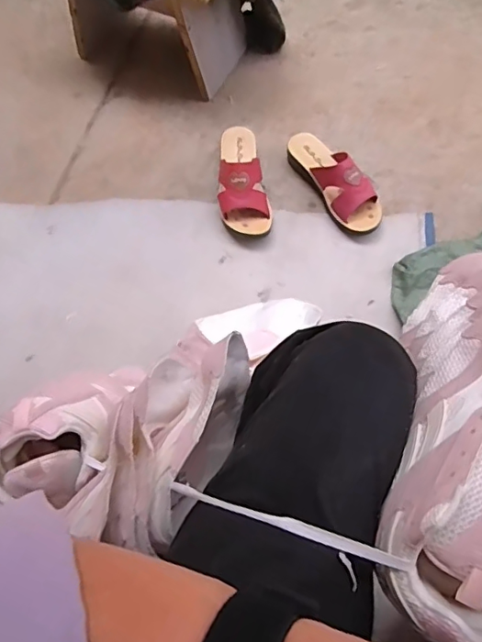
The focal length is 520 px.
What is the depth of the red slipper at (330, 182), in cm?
92.2
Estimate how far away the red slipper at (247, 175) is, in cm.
91.2
